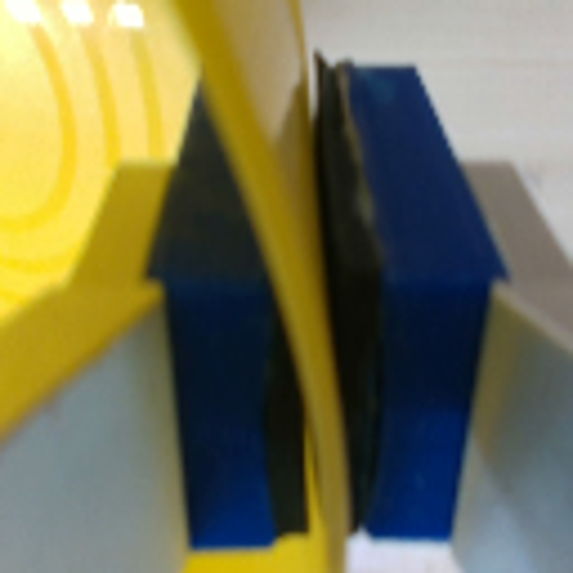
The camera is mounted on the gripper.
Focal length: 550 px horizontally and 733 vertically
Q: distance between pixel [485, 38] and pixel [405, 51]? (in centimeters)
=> approximately 2.0cm
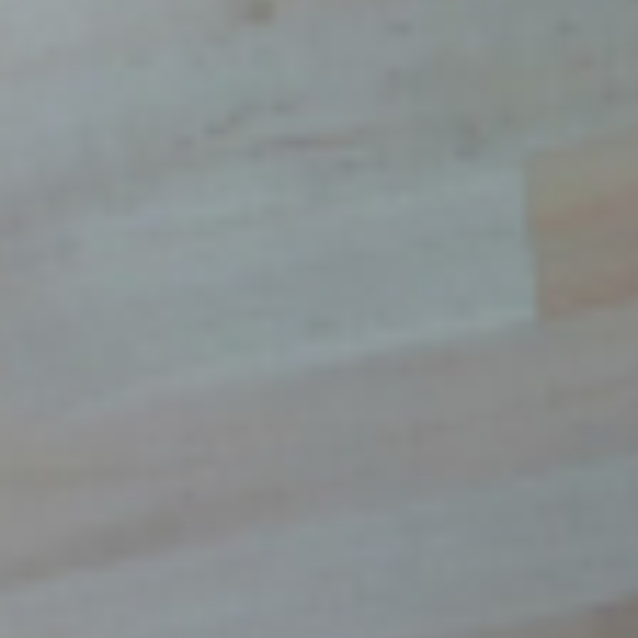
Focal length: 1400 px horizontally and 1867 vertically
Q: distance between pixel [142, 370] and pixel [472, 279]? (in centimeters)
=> approximately 8.5cm
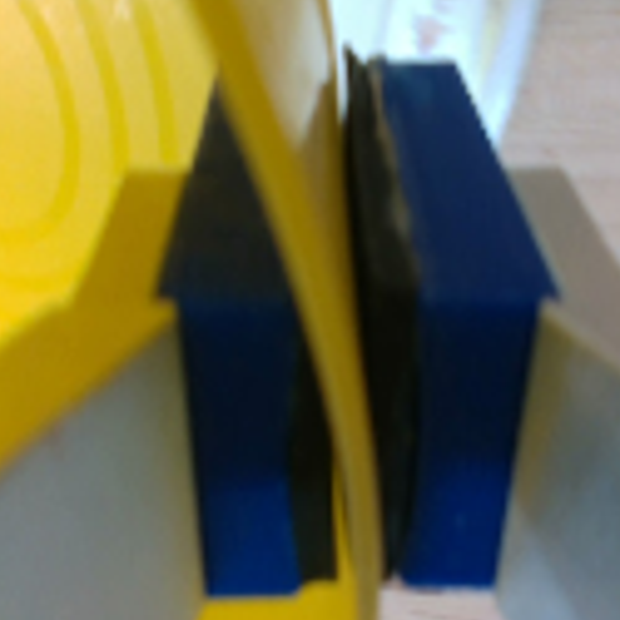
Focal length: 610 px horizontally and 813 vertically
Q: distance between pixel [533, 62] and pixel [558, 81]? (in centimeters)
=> approximately 1.0cm
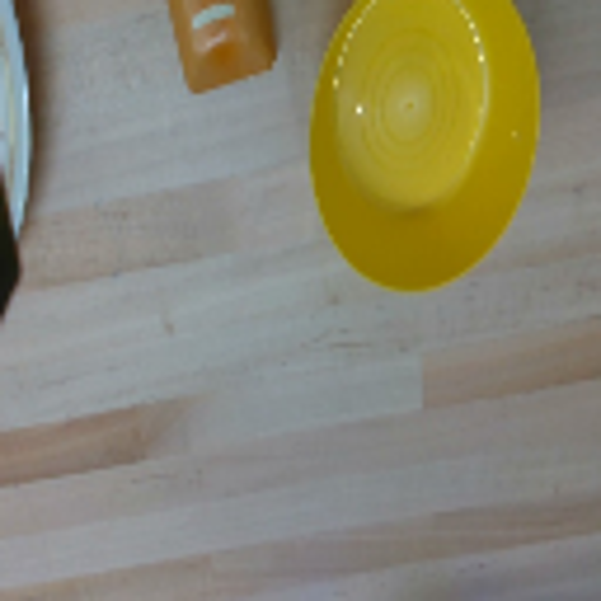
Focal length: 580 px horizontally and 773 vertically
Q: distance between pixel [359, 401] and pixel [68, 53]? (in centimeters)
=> approximately 24.3cm
